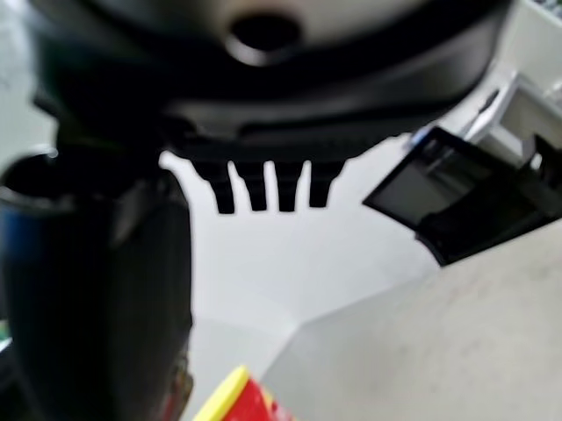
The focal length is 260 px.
Which of pixel (502, 353) and pixel (227, 19) is at the greater distance from the camera? Format: JSON
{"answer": "pixel (502, 353)"}
Which of pixel (30, 214) and pixel (160, 335) is at the greater distance from the camera? Format: JSON
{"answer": "pixel (160, 335)"}
Which of pixel (457, 385) and pixel (262, 150) is at the greater distance from the camera? Format: JSON
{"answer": "pixel (457, 385)"}
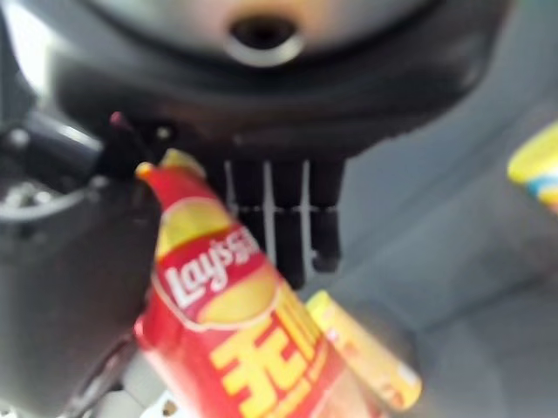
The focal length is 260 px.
Which of pixel (217, 232) and pixel (53, 131) is at the greater distance from the camera? Format: JSON
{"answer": "pixel (217, 232)"}
Which of pixel (325, 178) and pixel (125, 16) is at the greater distance from the camera? Format: JSON
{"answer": "pixel (325, 178)"}
Which of pixel (56, 14) and pixel (132, 253) is at the greater distance from the camera? Format: JSON
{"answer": "pixel (132, 253)"}
